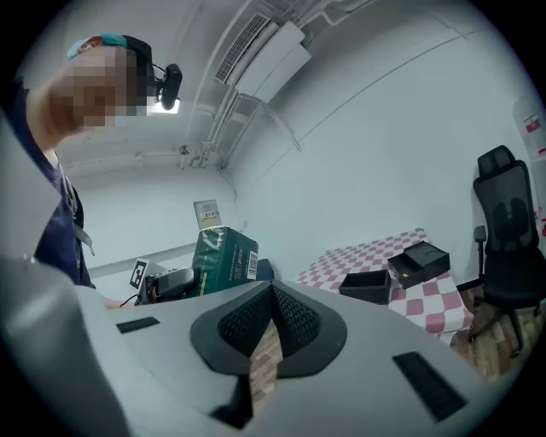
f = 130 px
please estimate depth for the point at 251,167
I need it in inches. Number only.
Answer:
89.9
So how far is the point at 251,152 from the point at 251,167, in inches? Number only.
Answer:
11.3
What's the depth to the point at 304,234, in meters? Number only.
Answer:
1.667
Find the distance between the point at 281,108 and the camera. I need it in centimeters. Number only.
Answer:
156.2
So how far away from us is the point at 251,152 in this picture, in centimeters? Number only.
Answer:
221.2
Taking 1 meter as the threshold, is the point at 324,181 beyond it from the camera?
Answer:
yep
